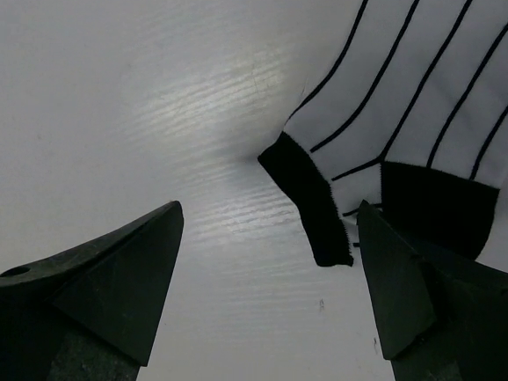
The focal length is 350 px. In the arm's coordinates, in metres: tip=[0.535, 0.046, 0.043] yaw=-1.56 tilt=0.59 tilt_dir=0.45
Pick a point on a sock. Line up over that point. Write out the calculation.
Sock: at (417, 121)
Where the gripper would land: (282, 191)
Offset right in the image ≈ 0.057 m
Offset up in the image ≈ 0.038 m
Image right, in the arm's axes = (cos(yaw), sin(yaw)) = (cos(-1.56), sin(-1.56)) = (0.011, -1.000)
Image up, in the arm's axes = (-sin(yaw), cos(yaw)) = (1.000, 0.011)
Move = offset right × image right + offset up × image up = 0.057 × (0.011, -1.000) + 0.038 × (1.000, 0.011) = (0.039, -0.057) m
New position = tip + move = (0.535, 0.046) + (0.039, -0.057) = (0.574, -0.011) m
Length of the move = √(0.039² + (-0.057)²) = 0.069 m
Already lined up (within 0.02 m)? 0.069 ≥ 0.02, so no
